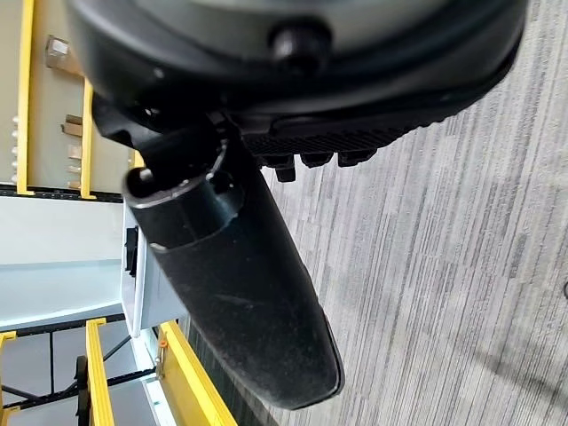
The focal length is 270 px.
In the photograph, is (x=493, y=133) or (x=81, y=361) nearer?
(x=493, y=133)

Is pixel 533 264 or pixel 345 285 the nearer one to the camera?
pixel 533 264

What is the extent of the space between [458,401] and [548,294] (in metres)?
0.283

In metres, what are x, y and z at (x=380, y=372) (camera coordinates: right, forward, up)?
(0.256, 0.689, -0.395)

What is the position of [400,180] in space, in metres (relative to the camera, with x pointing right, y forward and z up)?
(0.298, 0.668, 0.097)

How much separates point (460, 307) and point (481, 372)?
0.405 feet

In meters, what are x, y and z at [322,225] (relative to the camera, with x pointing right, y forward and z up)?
(0.135, 0.877, -0.020)

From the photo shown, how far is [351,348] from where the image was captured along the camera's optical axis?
2.517 feet

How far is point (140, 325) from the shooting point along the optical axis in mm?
941

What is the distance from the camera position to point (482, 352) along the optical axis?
1.700 feet

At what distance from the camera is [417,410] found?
2.000ft

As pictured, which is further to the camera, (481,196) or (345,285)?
(345,285)

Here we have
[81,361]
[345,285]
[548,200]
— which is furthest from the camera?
[81,361]

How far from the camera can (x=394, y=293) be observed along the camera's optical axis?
0.667 m

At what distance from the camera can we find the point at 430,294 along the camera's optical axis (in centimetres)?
60.0

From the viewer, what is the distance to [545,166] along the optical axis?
45.7 cm

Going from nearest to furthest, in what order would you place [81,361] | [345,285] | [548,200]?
[548,200] → [345,285] → [81,361]

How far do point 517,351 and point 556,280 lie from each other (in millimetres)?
145

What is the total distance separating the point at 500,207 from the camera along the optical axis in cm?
50.5

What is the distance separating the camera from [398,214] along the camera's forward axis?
67.0 centimetres

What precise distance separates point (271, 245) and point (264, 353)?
3.2cm

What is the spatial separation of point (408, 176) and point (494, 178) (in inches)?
6.84

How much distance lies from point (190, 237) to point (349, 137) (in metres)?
0.045
